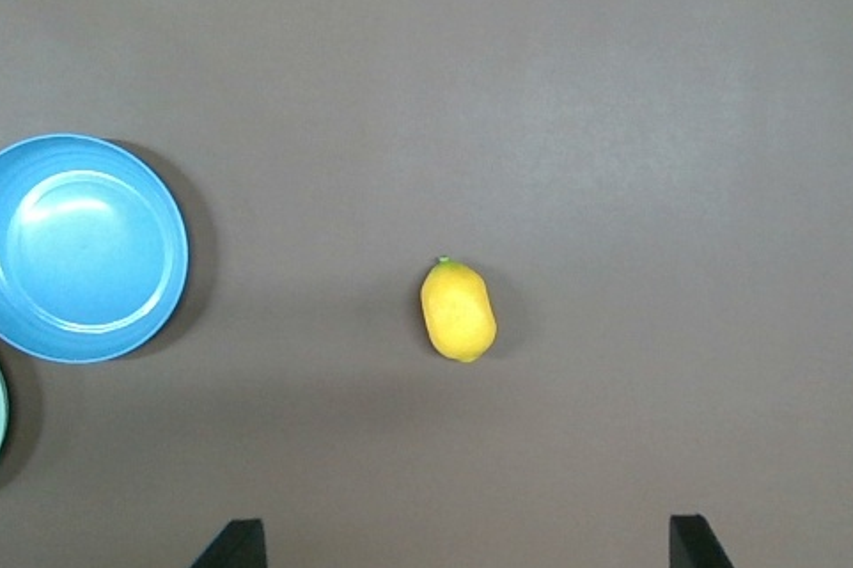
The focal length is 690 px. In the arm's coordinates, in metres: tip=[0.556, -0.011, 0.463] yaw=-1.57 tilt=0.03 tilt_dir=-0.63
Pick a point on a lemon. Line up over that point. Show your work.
Lemon: at (458, 311)
Going straight down, the gripper lands at: (489, 301)
Error right in the image ~ -0.025 m
Error up in the image ~ -0.006 m
Image right, in the arm's axes = (cos(yaw), sin(yaw)) = (cos(-1.57), sin(-1.57)) = (0.001, -1.000)
Image up, in the arm's axes = (-sin(yaw), cos(yaw)) = (1.000, 0.001)
Move = error right * image right + error up * image up = -0.025 * (0.001, -1.000) + (-0.006) * (1.000, 0.001) = (-0.006, 0.025) m
New position = tip + move = (0.556, -0.011) + (-0.006, 0.025) = (0.550, 0.014) m
Distance to move = sqrt((-0.006)**2 + 0.025**2) = 0.026 m
Lined up already (within 0.02 m)? 0.026 >= 0.02, so no
